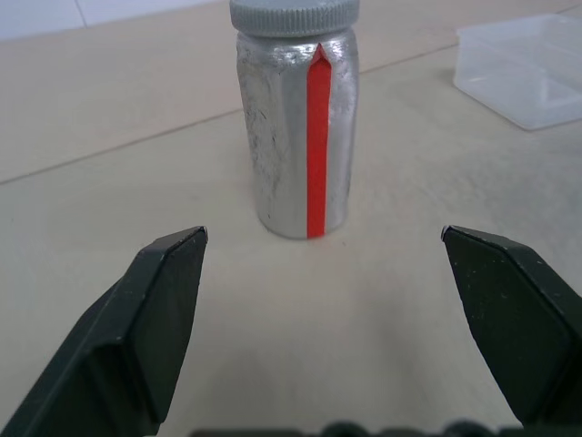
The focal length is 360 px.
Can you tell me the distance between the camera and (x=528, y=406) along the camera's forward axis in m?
0.069

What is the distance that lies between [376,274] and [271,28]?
0.368 ft

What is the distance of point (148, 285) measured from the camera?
0.066 m

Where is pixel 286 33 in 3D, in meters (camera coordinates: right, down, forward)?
(-0.001, -0.066, 0.124)

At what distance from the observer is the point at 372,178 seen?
8.71 inches

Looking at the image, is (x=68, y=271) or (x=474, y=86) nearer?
(x=68, y=271)

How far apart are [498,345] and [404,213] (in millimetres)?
125

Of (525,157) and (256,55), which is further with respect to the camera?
(525,157)

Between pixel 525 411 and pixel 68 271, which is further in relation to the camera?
pixel 68 271

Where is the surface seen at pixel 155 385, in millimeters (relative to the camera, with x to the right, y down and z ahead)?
(-25, 31, 66)

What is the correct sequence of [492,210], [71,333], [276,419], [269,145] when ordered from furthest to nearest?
[492,210] > [269,145] > [276,419] > [71,333]

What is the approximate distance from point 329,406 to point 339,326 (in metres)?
0.032

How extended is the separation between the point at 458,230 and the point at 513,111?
21.7 centimetres

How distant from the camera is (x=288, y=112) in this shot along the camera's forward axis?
5.66 inches

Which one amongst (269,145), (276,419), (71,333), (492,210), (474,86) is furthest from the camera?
(474,86)

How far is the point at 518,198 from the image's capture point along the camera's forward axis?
20.4 centimetres

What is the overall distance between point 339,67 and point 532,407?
0.119m

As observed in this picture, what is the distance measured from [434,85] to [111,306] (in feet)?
1.077

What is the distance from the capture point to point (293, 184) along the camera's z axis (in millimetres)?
166

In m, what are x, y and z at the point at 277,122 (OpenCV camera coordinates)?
(-0.005, -0.040, 0.149)

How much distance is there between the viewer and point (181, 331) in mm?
79

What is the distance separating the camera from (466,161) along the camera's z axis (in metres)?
0.231

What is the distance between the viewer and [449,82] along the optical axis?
31.7 cm
